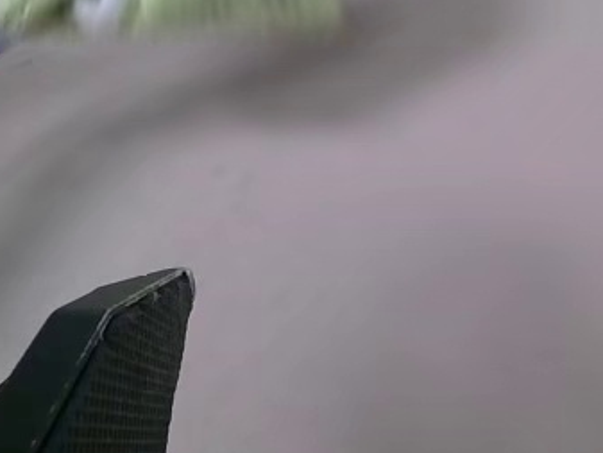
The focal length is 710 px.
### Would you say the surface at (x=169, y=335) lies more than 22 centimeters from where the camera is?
No.

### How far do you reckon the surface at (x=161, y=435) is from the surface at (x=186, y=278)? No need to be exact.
2 centimeters.

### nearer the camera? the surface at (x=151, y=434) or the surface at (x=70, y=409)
The surface at (x=70, y=409).

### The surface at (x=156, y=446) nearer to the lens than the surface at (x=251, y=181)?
Yes.

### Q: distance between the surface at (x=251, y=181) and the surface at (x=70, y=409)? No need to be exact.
28 centimeters.

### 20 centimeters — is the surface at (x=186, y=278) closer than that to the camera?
Yes.

